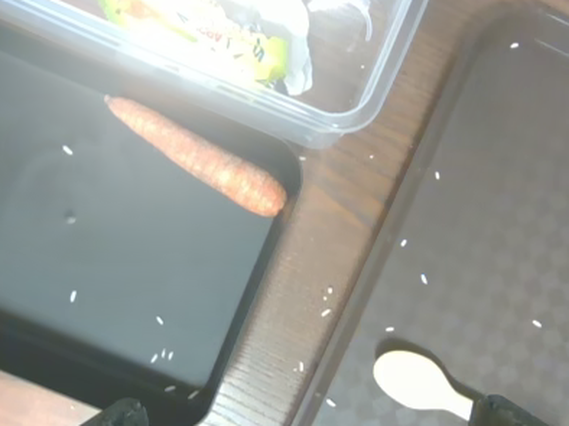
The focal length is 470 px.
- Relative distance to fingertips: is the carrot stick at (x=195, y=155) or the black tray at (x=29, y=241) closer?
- The carrot stick.
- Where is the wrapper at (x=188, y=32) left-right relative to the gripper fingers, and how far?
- 0.068 m left.
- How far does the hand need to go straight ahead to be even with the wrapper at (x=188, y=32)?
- Approx. 0.229 m.
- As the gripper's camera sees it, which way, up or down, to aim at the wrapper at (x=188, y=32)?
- Up.
